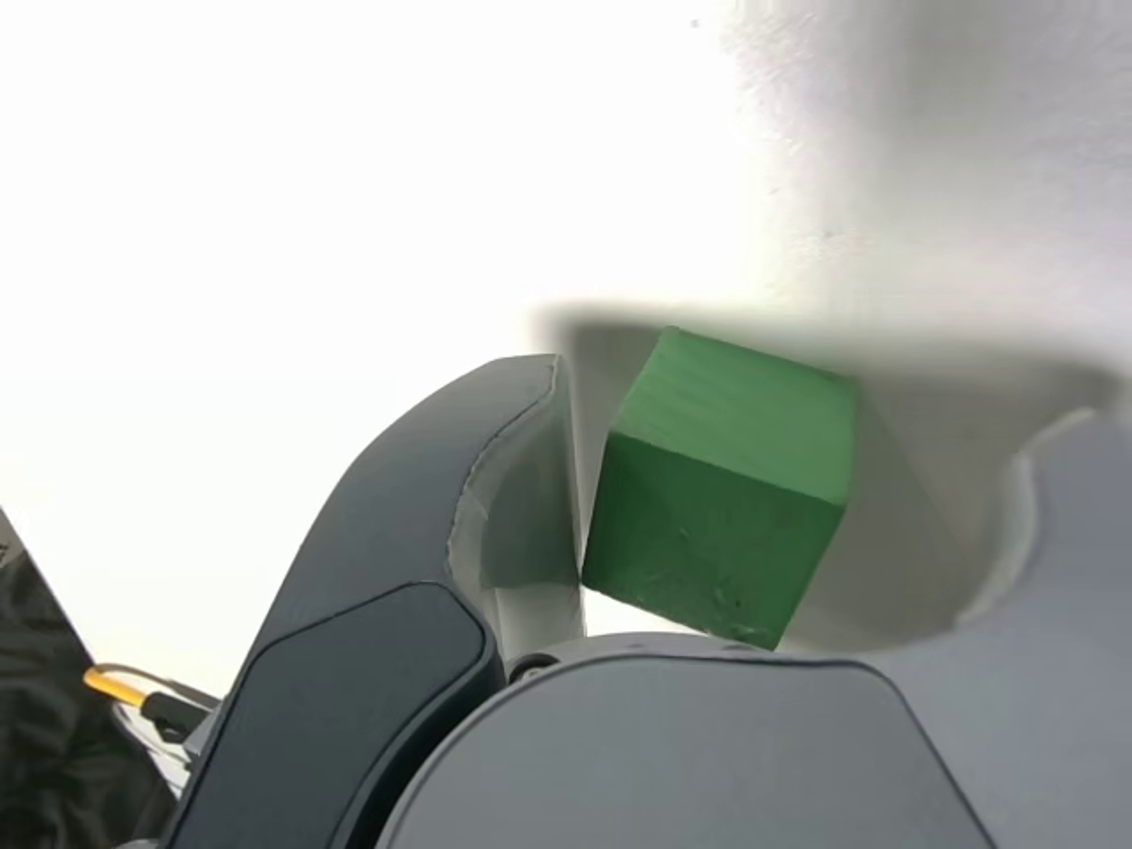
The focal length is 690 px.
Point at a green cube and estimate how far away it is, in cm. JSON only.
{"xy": [729, 446], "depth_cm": 11.3}
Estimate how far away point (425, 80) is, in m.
0.13
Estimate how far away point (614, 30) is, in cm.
11.6
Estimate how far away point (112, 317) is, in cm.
21.1
